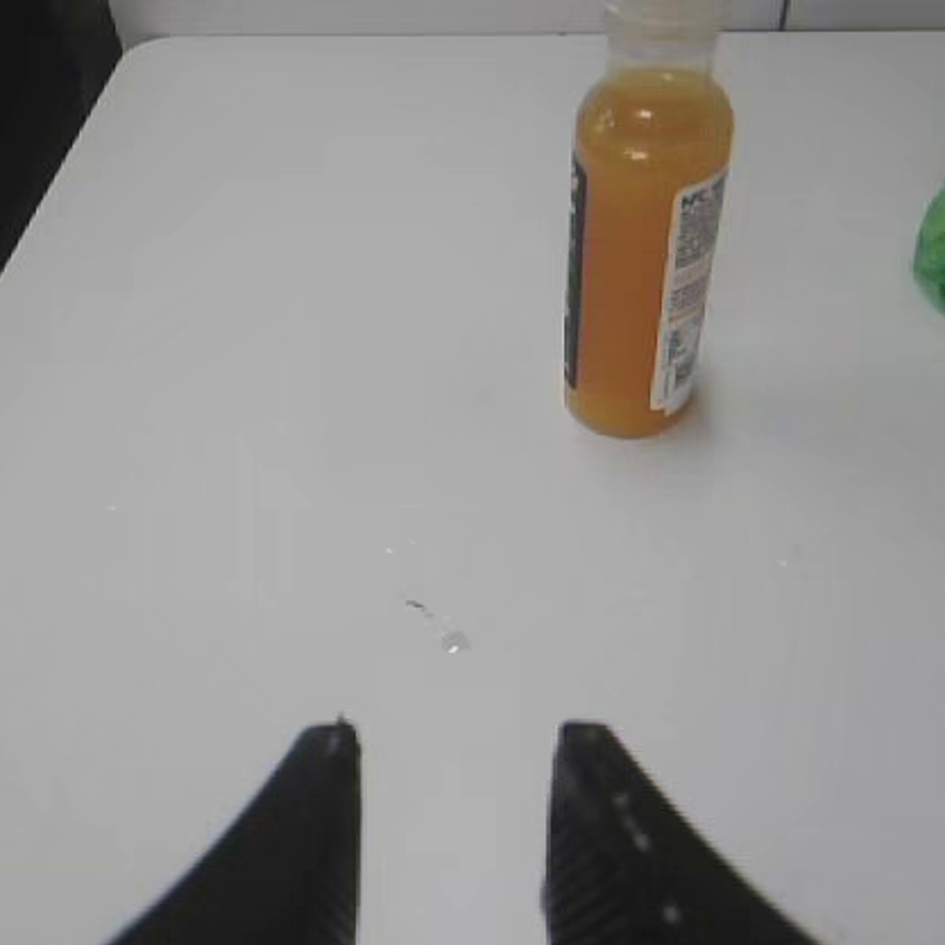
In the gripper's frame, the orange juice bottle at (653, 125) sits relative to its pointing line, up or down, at 6 cm up.
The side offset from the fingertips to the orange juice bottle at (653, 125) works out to 6 cm to the right.
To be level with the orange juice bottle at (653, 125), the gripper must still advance 26 cm.
